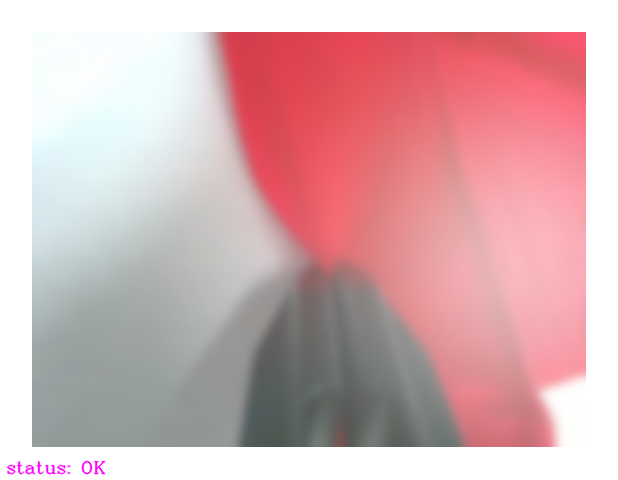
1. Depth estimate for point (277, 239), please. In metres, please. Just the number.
0.100
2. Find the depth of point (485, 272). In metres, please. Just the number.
0.106
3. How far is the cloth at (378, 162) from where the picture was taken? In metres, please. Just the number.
0.113
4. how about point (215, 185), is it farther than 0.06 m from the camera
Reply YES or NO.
YES.
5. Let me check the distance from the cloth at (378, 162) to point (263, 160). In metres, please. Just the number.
0.039
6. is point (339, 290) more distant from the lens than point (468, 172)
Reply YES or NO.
NO.
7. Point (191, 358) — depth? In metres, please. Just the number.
0.084
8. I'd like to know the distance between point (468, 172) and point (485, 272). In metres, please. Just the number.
0.037
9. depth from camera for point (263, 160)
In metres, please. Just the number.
0.101
